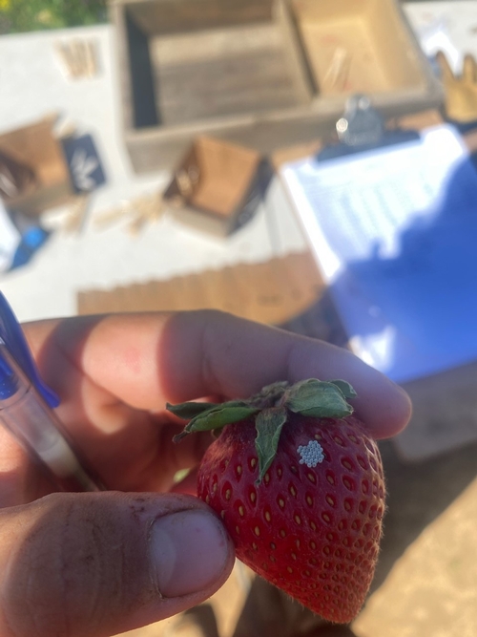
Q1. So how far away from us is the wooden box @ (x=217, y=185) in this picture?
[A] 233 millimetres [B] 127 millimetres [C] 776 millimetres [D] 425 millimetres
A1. C

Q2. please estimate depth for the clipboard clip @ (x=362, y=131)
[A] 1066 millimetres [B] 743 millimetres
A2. B

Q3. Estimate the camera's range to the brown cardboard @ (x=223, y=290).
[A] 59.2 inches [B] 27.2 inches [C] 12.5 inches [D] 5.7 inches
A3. B

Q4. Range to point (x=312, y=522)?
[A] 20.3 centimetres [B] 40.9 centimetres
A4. B

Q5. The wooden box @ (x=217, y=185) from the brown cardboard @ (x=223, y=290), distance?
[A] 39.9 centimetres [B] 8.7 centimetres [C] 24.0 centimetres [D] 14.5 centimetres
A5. D

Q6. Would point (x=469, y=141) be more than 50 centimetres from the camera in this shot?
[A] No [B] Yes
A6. B

